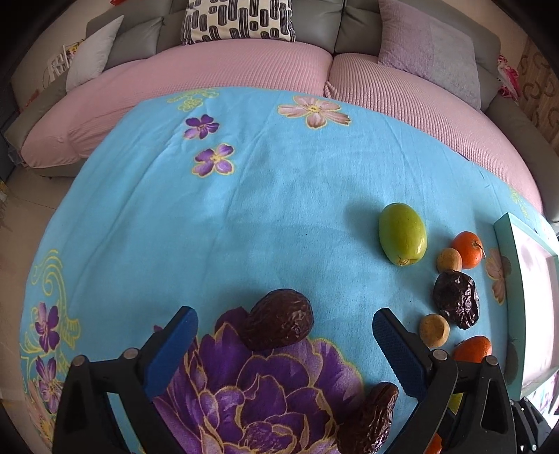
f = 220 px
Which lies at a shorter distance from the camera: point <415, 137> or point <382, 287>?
point <382, 287>
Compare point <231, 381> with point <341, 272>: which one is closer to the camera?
point <231, 381>
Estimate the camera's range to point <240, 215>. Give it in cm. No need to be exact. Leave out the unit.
16
